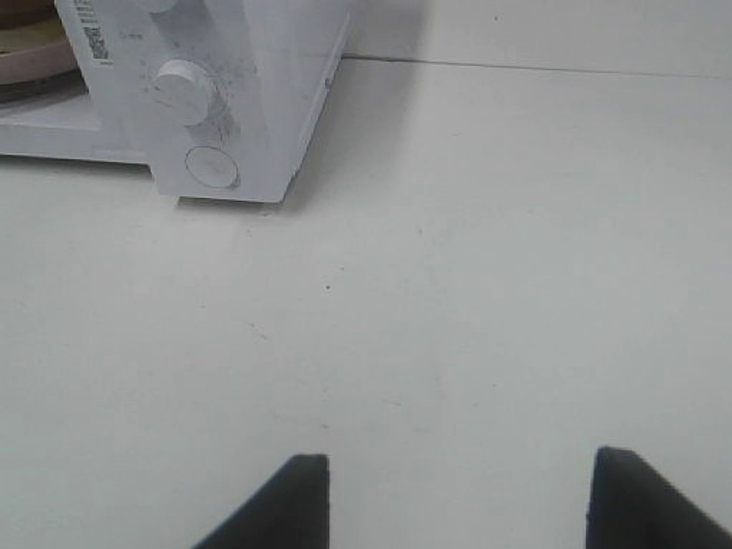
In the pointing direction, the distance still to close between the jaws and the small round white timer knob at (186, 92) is 365 millimetres.
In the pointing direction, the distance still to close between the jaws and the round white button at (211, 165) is 410 millimetres.
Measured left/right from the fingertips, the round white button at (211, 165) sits 164 millimetres left.
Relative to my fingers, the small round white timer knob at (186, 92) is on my left.
